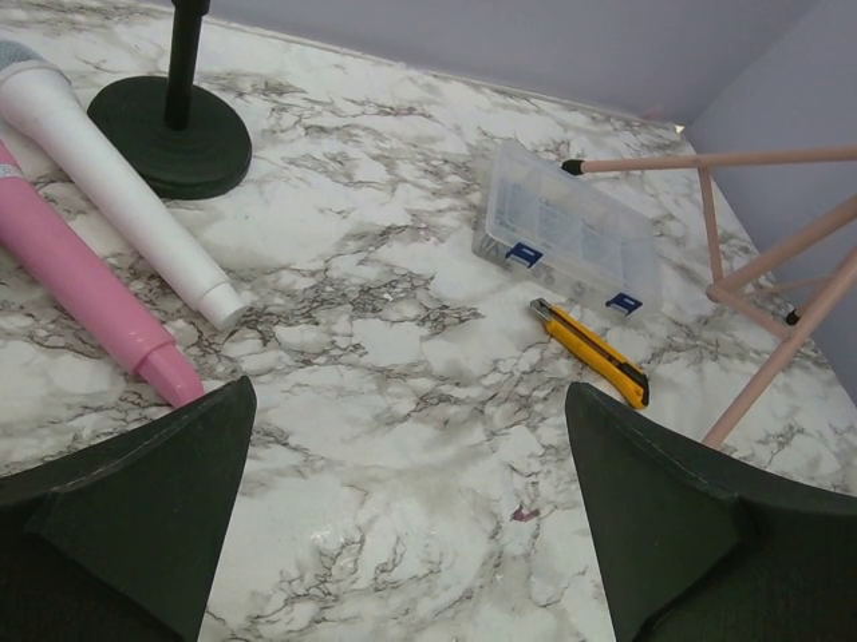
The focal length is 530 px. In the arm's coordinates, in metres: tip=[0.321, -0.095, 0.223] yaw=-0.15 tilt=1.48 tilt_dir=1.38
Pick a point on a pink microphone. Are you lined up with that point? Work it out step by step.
Pink microphone: pixel (36, 234)
Spot straight below the gripper: (269, 542)
Gap right in the picture ≈ -0.164 m
Gap up in the picture ≈ 0.144 m
Picture right, in the arm's axes = (cos(yaw), sin(yaw)) = (cos(-0.15), sin(-0.15)) = (0.989, -0.149)
Picture up, in the arm's axes = (-sin(yaw), cos(yaw)) = (0.149, 0.989)
Move = gap right × picture right + gap up × picture up = -0.164 × (0.989, -0.149) + 0.144 × (0.149, 0.989) = (-0.141, 0.167) m
New position = tip + move = (0.321, -0.095) + (-0.141, 0.167) = (0.180, 0.072) m
Length of the move = √((-0.141)² + 0.167²) = 0.219 m
Lined up (within 0.02 m)? 0.219 ≥ 0.02, so no
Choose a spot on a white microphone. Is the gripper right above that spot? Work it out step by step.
White microphone: pixel (40, 106)
Spot straight below the gripper: (269, 542)
Gap right in the picture ≈ -0.194 m
Gap up in the picture ≈ 0.236 m
Picture right, in the arm's axes = (cos(yaw), sin(yaw)) = (cos(-0.15), sin(-0.15)) = (0.989, -0.149)
Picture up, in the arm's axes = (-sin(yaw), cos(yaw)) = (0.149, 0.989)
Move = gap right × picture right + gap up × picture up = -0.194 × (0.989, -0.149) + 0.236 × (0.149, 0.989) = (-0.157, 0.262) m
New position = tip + move = (0.321, -0.095) + (-0.157, 0.262) = (0.164, 0.167) m
Length of the move = √((-0.157)² + 0.262²) = 0.305 m
Lined up (within 0.02 m)? 0.305 ≥ 0.02, so no
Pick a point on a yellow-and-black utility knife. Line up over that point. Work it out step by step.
Yellow-and-black utility knife: pixel (584, 344)
Spot straight below the gripper: (269, 542)
Gap right in the picture ≈ 0.250 m
Gap up in the picture ≈ 0.193 m
Picture right, in the arm's axes = (cos(yaw), sin(yaw)) = (cos(-0.15), sin(-0.15)) = (0.989, -0.149)
Picture up, in the arm's axes = (-sin(yaw), cos(yaw)) = (0.149, 0.989)
Move = gap right × picture right + gap up × picture up = 0.250 × (0.989, -0.149) + 0.193 × (0.149, 0.989) = (0.276, 0.154) m
New position = tip + move = (0.321, -0.095) + (0.276, 0.154) = (0.597, 0.059) m
Length of the move = √(0.276² + 0.154²) = 0.316 m
Already lined up (within 0.02 m)? 0.316 ≥ 0.02, so no
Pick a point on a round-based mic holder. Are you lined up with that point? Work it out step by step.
Round-based mic holder: pixel (182, 139)
Spot straight below the gripper: (269, 542)
Gap right in the picture ≈ -0.117 m
Gap up in the picture ≈ 0.268 m
Picture right, in the arm's axes = (cos(yaw), sin(yaw)) = (cos(-0.15), sin(-0.15)) = (0.989, -0.149)
Picture up, in the arm's axes = (-sin(yaw), cos(yaw)) = (0.149, 0.989)
Move = gap right × picture right + gap up × picture up = -0.117 × (0.989, -0.149) + 0.268 × (0.149, 0.989) = (-0.076, 0.282) m
New position = tip + move = (0.321, -0.095) + (-0.076, 0.282) = (0.245, 0.187) m
Length of the move = √((-0.076)² + 0.282²) = 0.292 m
Lined up (within 0.02 m)? 0.292 ≥ 0.02, so no
